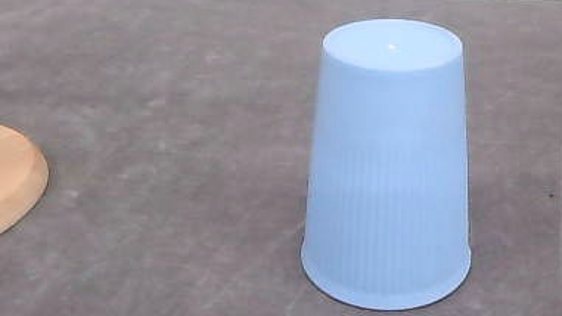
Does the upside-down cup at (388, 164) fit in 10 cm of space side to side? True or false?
True
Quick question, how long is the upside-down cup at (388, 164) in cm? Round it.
13
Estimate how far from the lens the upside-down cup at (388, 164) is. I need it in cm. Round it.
26
